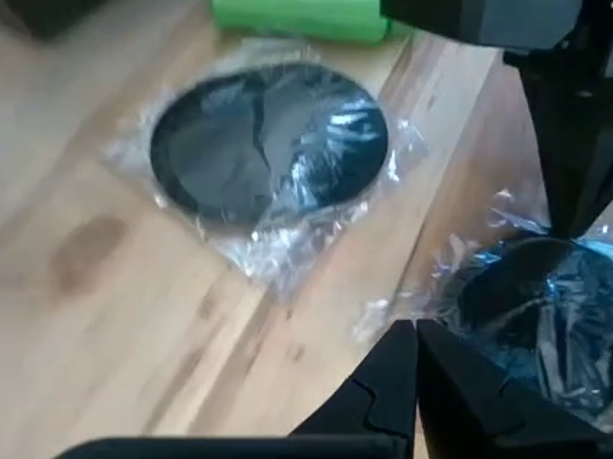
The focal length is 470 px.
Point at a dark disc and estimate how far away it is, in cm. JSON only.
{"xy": [270, 141], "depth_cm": 19.2}
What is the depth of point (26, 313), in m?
0.16
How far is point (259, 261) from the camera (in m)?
0.18
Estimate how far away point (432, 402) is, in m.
0.09
